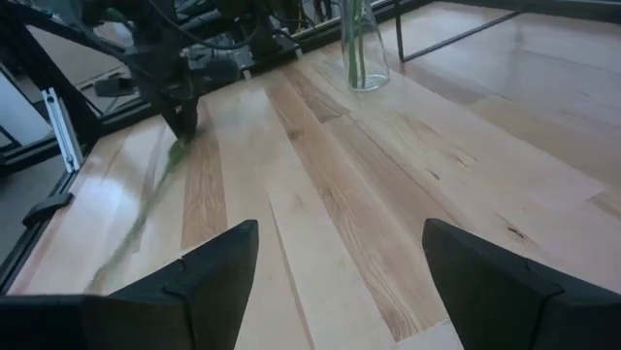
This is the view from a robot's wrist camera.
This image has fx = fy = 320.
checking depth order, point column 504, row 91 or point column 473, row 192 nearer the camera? point column 473, row 192
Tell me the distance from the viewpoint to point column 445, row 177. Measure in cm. 25.7 cm
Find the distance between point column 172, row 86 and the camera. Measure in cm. 41.1 cm
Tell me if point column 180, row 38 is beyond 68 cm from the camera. no
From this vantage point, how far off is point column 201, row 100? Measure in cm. 58.4 cm
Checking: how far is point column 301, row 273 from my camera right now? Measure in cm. 22.7 cm
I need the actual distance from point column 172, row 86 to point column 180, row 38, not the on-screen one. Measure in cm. 6.3 cm
